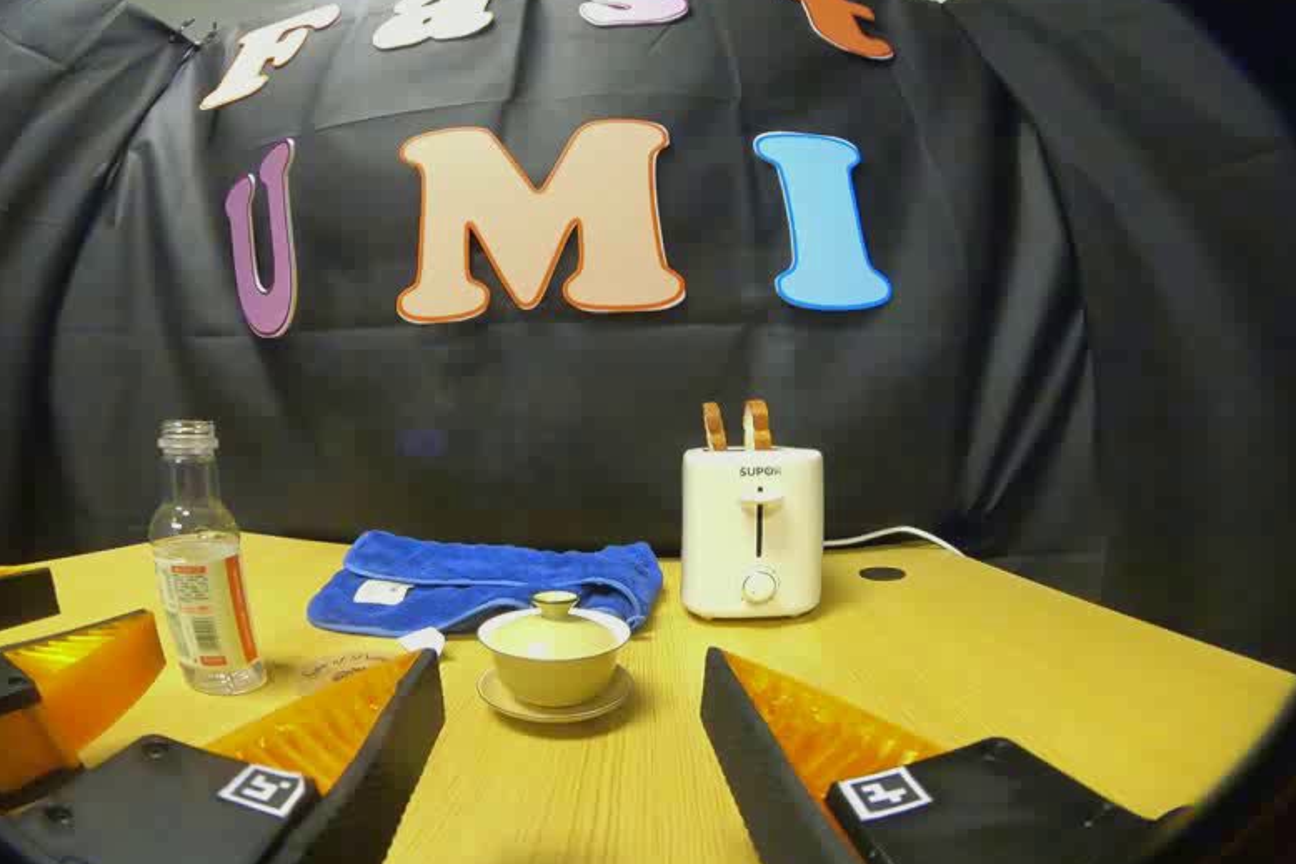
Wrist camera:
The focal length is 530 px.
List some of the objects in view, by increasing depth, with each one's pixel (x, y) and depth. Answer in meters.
1. clear glass bottle: [195, 541]; 0.260 m
2. white lidded bowl: [552, 653]; 0.274 m
3. white toaster: [752, 531]; 0.441 m
4. blue towel: [387, 585]; 0.496 m
5. decorative letter: [830, 268]; 0.629 m
6. decorative letter: [600, 188]; 0.651 m
7. decorative letter: [269, 312]; 0.700 m

